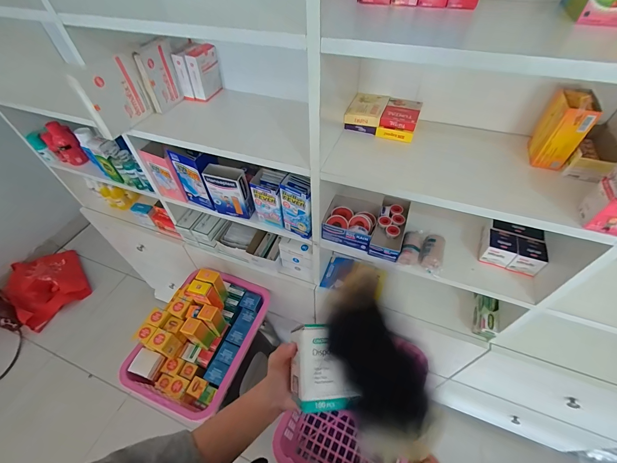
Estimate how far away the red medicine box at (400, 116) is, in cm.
59.7
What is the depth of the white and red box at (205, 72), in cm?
71.0
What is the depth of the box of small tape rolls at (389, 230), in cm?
69.8
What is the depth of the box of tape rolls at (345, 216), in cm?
70.4
